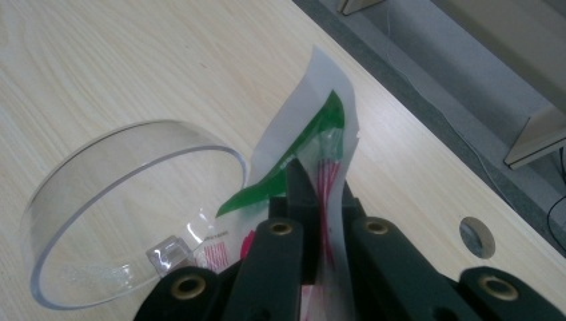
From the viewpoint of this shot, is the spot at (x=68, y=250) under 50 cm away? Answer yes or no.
Yes
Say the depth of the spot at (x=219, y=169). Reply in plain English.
Measured from the camera, the spot at (x=219, y=169) is 28.4 cm away.
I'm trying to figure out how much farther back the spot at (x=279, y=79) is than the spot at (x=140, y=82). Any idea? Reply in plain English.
Seen from the camera, the spot at (x=279, y=79) lies further off than the spot at (x=140, y=82) by about 6.0 cm.
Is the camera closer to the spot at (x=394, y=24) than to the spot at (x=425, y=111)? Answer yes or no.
No
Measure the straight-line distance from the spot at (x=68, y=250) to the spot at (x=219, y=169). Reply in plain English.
In the real scene, the spot at (x=68, y=250) and the spot at (x=219, y=169) are separated by 13.4 cm, point to point.
